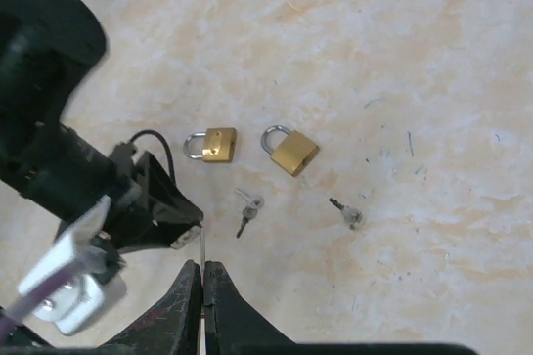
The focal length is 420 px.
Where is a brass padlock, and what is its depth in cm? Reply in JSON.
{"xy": [293, 154], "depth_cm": 40.4}
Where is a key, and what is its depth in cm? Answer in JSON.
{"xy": [249, 212], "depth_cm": 41.7}
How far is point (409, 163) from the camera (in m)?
0.370
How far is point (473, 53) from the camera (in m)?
0.374
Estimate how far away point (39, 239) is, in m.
0.523
